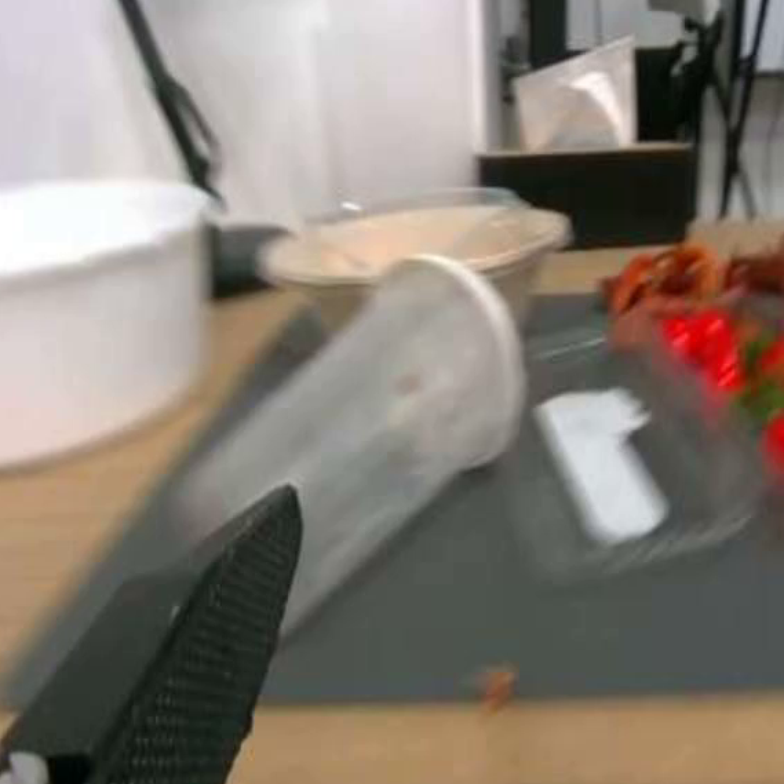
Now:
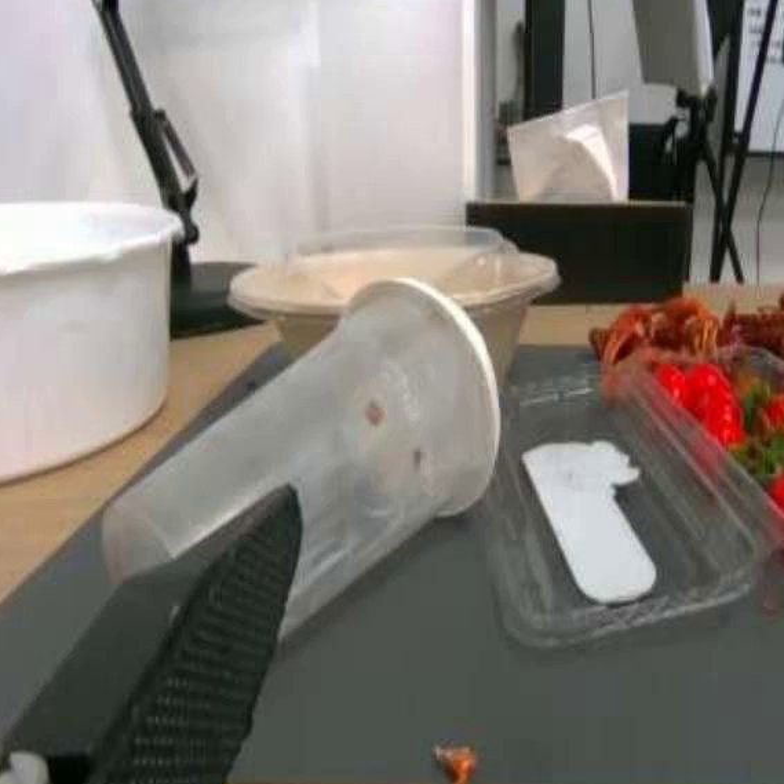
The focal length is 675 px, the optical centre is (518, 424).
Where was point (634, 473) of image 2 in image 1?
[644, 418]
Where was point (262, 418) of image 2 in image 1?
[312, 393]
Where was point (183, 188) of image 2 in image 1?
[206, 158]
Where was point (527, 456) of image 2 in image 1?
[545, 406]
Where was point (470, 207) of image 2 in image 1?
[481, 161]
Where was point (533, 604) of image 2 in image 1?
[555, 542]
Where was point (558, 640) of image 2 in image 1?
[578, 574]
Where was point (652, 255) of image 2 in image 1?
[657, 199]
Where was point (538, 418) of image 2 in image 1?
[554, 369]
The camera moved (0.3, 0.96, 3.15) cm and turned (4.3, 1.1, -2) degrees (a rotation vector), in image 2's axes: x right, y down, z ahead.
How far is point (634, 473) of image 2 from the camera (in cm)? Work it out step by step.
Match in image 1: (644, 418)
Lens distortion: small, but non-square pixels can throw off triangulation
Depth by eye ≈ 35.0 cm
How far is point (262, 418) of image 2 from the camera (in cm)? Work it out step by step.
Match in image 1: (312, 393)
Lens distortion: small
Corrected for the turn = (312, 393) rotated by (-4.3, -1.1, 2) degrees = (298, 436)
Shift in x = 298 − 262 = 36 px
Pixels from centre = 298 − 518 = -220 px
Depth = (focal length × move right − pixels from centre × move ahead) ÷ shift = (675 × 0.3 − (-220) × 3.15) ÷ 36 = (202.5 − (-693)) ÷ 36 = 895.5 ÷ 36 = 24.9 cm
